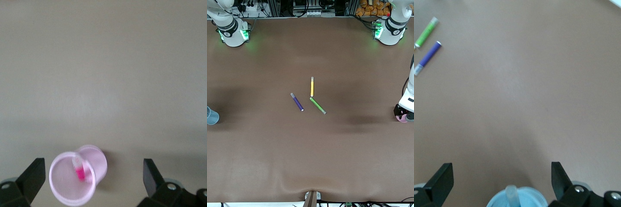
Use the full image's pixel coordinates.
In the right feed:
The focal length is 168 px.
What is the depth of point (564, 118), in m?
0.35
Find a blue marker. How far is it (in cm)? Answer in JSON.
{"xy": [428, 56], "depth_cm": 53.0}
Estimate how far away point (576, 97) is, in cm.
36.2
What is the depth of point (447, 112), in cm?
42.9
